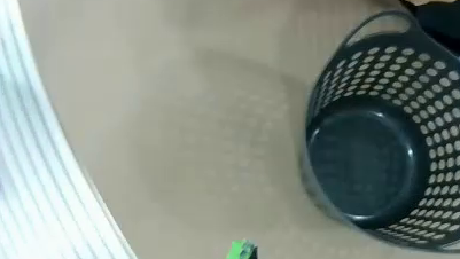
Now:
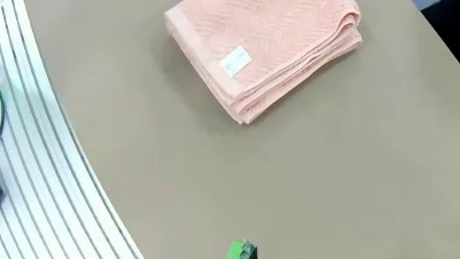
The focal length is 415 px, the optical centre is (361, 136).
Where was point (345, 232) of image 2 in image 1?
[329, 228]
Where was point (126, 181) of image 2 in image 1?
[115, 176]
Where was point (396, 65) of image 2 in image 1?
hidden
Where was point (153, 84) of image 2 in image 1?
[142, 79]
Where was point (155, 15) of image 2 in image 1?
[145, 9]
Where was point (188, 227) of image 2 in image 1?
[176, 221]
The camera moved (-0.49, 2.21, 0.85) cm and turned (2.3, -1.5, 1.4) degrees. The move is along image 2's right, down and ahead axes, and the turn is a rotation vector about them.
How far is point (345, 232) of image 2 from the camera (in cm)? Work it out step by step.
Same point in image 1: (329, 228)
Lens distortion: small
With the camera's turn undone = (329, 228) rotated by (-2.3, 1.5, -1.4) degrees = (342, 246)
Shift in y = 246 − 232 = 14 px
Pixels from centre = 246 − 136 = 110 px
Depth = (focal length × move down − pixels from centre × move ahead) / shift = (415 × 2.21 − 110 × 0.85) / 14 = (917.15 − 93.5) / 14 = 823.65 / 14 = 58.8 cm
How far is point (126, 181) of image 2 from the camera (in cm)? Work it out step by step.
Same point in image 1: (115, 176)
Lens distortion: too large to triangulate
Depth ≈ 51.6 cm
